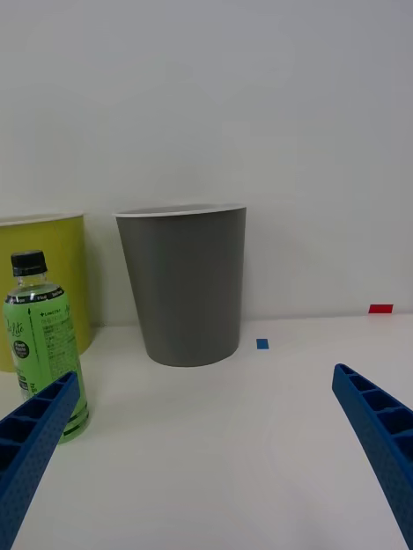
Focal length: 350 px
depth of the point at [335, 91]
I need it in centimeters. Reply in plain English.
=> Relative to the camera, the point at [335, 91] sits at a depth of 55.7 cm.
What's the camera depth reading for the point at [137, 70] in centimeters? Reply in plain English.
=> The point at [137, 70] appears at a camera distance of 55.6 cm.
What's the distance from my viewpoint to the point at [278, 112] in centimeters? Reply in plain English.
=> Relative to the camera, the point at [278, 112] sits at a depth of 56.9 cm.
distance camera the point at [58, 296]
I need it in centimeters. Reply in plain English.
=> Seen from the camera, the point at [58, 296] lies at a depth of 34.9 cm.
